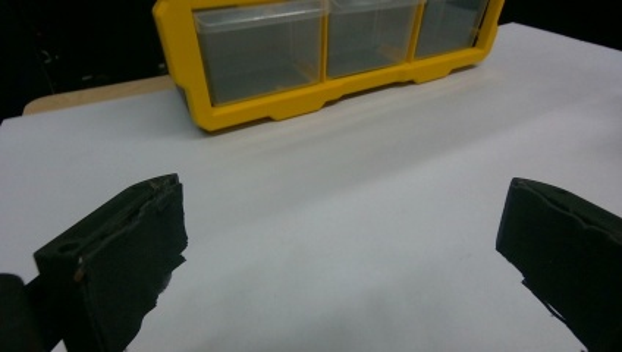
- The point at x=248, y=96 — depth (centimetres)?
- 30.1 cm
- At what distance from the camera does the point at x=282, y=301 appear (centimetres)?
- 17.6 cm
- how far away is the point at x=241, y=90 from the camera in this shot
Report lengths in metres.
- 0.293 m
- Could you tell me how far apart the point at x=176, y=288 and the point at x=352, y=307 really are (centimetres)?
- 10.0 cm
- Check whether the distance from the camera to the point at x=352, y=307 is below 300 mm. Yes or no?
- Yes
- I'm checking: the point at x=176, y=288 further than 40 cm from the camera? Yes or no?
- No
